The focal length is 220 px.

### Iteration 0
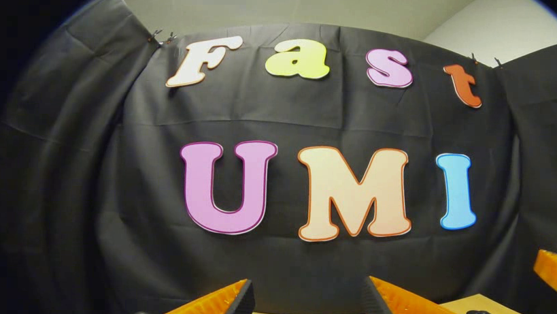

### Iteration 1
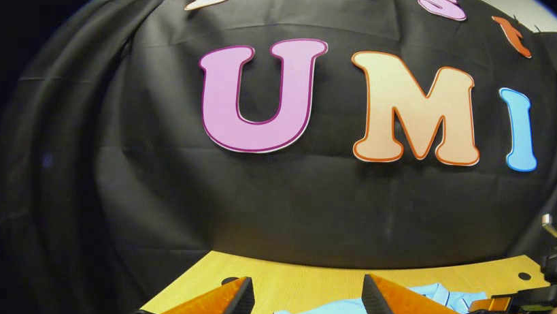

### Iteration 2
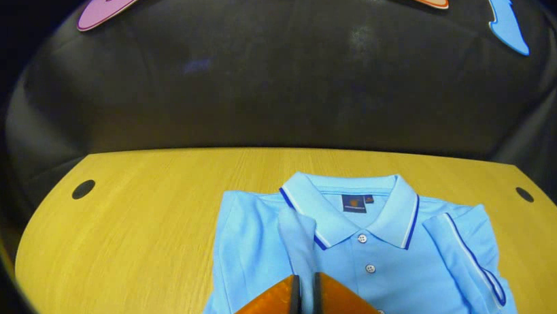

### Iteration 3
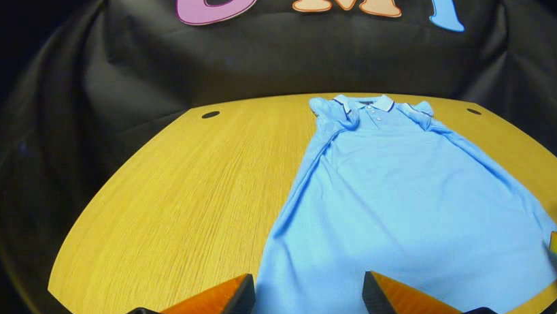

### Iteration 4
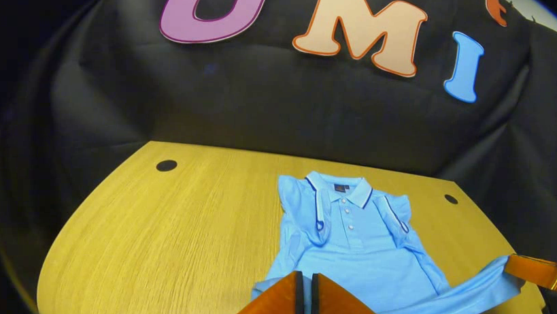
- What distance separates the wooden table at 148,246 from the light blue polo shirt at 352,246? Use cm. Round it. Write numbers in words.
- thirty-three centimetres
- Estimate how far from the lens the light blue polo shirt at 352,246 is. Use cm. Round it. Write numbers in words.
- thirty-one centimetres
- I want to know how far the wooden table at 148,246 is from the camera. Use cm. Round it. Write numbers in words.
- twenty-seven centimetres
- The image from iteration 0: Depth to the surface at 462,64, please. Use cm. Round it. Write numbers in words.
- sixty-seven centimetres
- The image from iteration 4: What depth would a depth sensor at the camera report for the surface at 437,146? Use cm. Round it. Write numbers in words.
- fifty-six centimetres
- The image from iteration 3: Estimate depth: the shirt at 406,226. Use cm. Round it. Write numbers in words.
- seventeen centimetres
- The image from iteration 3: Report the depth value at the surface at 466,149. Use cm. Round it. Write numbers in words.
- twenty-six centimetres
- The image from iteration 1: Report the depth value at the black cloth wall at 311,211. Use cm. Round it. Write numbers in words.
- forty-six centimetres
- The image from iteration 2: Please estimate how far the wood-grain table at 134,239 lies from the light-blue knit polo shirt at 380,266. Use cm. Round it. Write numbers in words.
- twenty-five centimetres
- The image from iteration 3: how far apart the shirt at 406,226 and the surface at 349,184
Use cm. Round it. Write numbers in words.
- nine centimetres
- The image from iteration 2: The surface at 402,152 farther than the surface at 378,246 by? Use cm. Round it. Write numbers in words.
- sixteen centimetres
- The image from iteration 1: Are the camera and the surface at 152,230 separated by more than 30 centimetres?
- yes
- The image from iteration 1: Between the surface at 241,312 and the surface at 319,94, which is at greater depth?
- the surface at 319,94
